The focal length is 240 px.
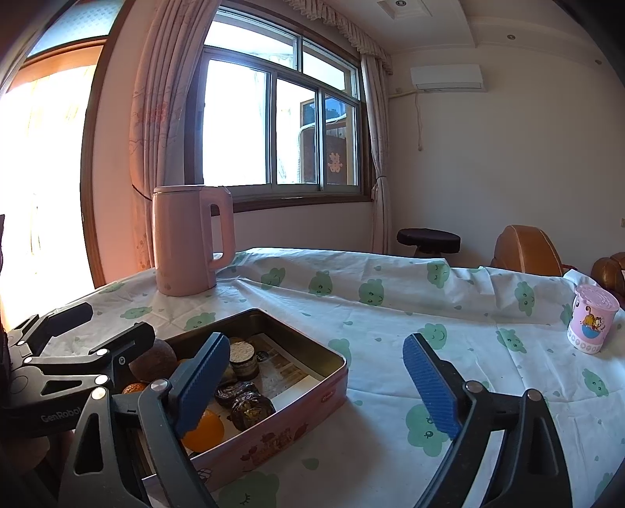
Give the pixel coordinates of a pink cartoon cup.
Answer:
(591, 319)

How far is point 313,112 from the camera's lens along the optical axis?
1.69 m

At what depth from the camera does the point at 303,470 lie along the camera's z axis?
0.13 metres

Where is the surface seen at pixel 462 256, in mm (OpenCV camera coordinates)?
(1496, -130, 2104)

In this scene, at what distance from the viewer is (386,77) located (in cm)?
198.0

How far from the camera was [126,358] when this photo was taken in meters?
0.10

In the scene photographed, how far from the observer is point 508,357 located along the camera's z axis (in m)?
0.22

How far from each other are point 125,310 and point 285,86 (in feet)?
5.94

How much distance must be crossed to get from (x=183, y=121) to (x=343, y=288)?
3.746ft

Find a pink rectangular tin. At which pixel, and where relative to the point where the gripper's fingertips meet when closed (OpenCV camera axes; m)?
[312,402], offset (-0.003, 0.064, 0.032)

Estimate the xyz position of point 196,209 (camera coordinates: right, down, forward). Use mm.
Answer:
(-223, -113, 404)

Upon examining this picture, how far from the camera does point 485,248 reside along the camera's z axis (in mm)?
1927

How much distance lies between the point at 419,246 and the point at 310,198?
1.02m

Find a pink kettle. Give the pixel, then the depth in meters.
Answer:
[187,238], 0.409 meters

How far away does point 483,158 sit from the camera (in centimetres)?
171.7

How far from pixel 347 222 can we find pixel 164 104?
1700 millimetres

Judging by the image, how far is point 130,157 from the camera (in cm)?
71.6

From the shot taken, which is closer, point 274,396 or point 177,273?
point 274,396

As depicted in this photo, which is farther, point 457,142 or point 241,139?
point 457,142
